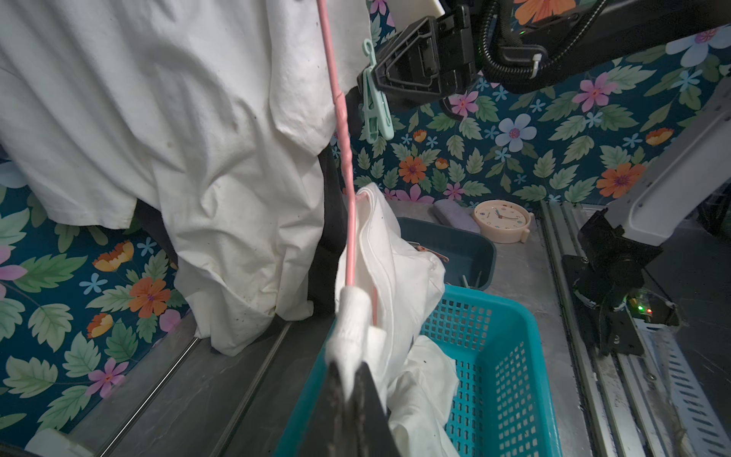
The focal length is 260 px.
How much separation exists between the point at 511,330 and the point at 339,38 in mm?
412

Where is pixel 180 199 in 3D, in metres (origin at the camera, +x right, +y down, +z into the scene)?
(-0.226, -0.038, 0.334)

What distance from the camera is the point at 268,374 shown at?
0.432m

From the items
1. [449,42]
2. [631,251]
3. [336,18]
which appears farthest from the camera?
[631,251]

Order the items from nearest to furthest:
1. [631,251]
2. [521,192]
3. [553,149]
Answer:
[631,251] < [553,149] < [521,192]

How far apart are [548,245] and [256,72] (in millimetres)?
677

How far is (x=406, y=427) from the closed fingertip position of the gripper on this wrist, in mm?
241

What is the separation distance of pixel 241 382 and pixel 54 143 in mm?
395

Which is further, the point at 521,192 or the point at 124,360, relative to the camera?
the point at 521,192

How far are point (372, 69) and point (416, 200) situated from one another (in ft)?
2.236

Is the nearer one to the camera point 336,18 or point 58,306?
point 336,18

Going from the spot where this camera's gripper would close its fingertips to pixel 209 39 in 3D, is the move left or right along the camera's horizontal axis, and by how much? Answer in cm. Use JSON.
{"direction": "left", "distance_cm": 13.6}

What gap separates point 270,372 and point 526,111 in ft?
2.558

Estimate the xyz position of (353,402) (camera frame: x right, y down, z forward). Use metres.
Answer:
(0.000, 0.046, 0.073)

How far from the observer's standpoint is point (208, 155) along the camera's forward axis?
0.913 ft

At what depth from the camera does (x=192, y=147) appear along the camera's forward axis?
29.2 centimetres

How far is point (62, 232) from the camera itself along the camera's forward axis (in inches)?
15.11

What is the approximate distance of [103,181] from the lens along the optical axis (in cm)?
33.0

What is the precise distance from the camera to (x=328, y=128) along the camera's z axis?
0.281 metres

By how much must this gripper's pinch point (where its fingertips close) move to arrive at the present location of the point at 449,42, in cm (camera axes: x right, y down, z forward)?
(8.7, -21.0, 13.6)

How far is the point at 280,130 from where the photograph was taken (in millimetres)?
265

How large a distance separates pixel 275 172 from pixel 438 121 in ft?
1.849

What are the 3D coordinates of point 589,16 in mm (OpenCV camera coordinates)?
(230, -195, 247)

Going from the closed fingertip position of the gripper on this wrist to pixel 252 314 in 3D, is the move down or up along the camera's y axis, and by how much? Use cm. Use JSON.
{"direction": "down", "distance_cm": 7.8}

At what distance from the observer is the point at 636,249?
0.360 metres

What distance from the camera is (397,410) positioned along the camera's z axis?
12.07 inches

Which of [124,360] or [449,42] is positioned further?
[124,360]
